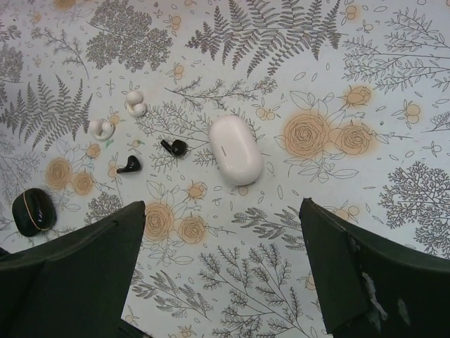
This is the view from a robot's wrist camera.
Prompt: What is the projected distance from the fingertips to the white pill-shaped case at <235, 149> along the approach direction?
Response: 9.1 cm more.

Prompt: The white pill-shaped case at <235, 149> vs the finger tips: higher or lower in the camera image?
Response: In the camera image, the white pill-shaped case at <235, 149> appears higher than the finger tips.

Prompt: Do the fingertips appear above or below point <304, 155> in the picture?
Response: In the picture, the fingertips are below point <304, 155>.

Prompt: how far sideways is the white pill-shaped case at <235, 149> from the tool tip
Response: 1.0 cm right.

